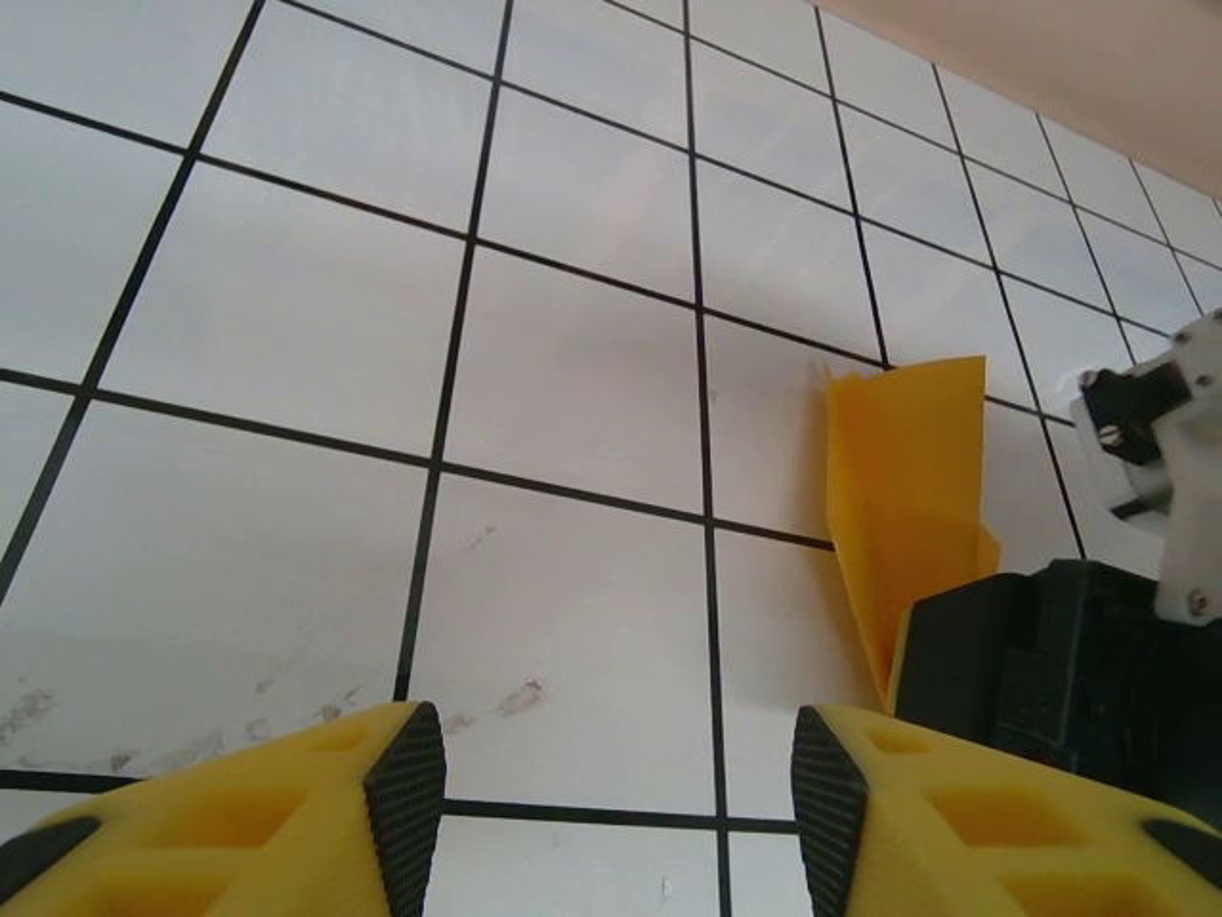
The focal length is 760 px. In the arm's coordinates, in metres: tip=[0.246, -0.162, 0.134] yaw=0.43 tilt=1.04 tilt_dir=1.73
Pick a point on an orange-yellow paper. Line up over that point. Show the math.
Orange-yellow paper: pixel (905, 428)
Spot straight below the gripper: (414, 820)
Offset right in the picture ≈ 0.179 m
Offset up in the picture ≈ 0.152 m
Picture right, in the arm's axes = (cos(yaw), sin(yaw)) = (cos(0.43), sin(0.43)) = (0.909, 0.417)
Picture up, in the arm's axes = (-sin(yaw), cos(yaw)) = (-0.417, 0.909)
Move = offset right × picture right + offset up × picture up = 0.179 × (0.909, 0.417) + 0.152 × (-0.417, 0.909) = (0.099, 0.213) m
New position = tip + move = (0.246, -0.162) + (0.099, 0.213) = (0.345, 0.051) m
Length of the move = √(0.099² + 0.213²) = 0.235 m
Lined up to begin with (within 0.02 m)? 0.235 ≥ 0.02, so no
